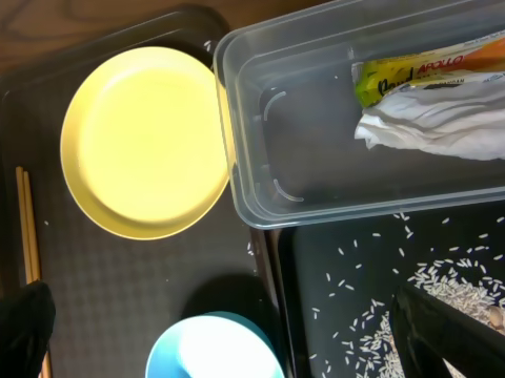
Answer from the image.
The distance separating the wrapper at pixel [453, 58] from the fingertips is 27.7 cm.
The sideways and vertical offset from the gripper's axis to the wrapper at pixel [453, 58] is 17.8 cm to the right and 5.4 cm up.
